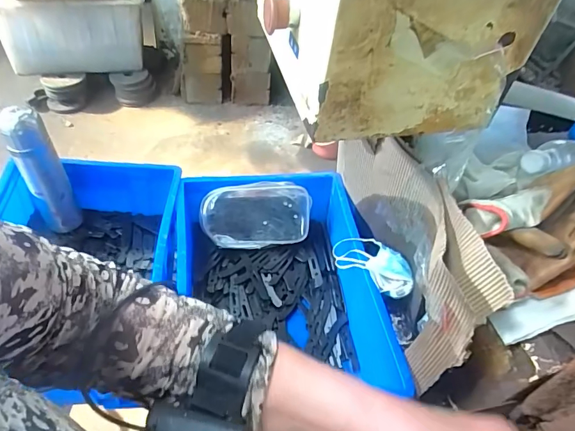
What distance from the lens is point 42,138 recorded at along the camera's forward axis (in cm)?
64.1

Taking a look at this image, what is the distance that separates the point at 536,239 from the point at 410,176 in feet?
0.529

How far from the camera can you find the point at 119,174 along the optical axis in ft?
2.550

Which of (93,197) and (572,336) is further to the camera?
(93,197)

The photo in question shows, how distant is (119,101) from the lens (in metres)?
2.108

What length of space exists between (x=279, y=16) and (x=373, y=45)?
11.1cm

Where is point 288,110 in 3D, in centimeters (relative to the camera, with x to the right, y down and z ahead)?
(0.3, -56.3, 228.0)

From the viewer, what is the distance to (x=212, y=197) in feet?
2.489

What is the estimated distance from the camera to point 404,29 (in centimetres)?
36.4

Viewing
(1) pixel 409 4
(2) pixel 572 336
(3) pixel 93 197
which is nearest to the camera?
(1) pixel 409 4

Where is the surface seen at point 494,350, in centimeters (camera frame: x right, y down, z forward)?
(24.1, 15.8, 51.4)

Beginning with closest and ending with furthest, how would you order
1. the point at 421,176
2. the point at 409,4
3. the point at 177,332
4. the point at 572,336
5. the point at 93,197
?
the point at 177,332
the point at 409,4
the point at 572,336
the point at 421,176
the point at 93,197

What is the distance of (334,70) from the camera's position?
376mm

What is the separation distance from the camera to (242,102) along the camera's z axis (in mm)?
2272

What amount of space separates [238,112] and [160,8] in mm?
702

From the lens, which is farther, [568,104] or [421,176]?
[568,104]

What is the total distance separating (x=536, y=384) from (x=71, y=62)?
2182 mm

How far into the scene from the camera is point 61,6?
1.751m

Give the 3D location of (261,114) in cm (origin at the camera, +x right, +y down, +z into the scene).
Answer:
(-14.6, -54.6, 228.5)

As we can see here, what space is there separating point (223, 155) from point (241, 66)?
522 millimetres

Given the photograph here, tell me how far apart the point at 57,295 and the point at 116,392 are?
103 mm

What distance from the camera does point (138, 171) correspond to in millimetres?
780

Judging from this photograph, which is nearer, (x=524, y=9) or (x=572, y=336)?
(x=524, y=9)
